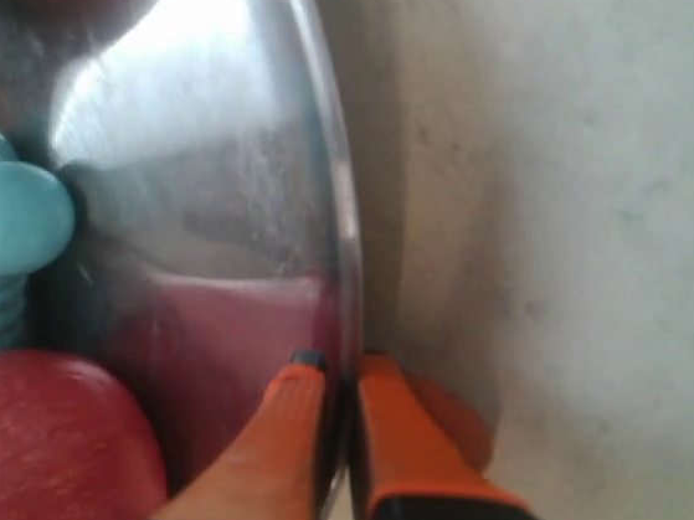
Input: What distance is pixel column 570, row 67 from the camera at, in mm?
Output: 103 mm
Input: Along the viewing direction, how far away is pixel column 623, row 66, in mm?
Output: 98 mm
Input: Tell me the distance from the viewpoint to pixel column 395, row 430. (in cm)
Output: 8.8 cm
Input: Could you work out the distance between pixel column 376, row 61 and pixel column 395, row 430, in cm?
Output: 7.4 cm
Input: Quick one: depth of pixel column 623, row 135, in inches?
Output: 3.9 in
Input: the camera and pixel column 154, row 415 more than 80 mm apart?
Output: yes
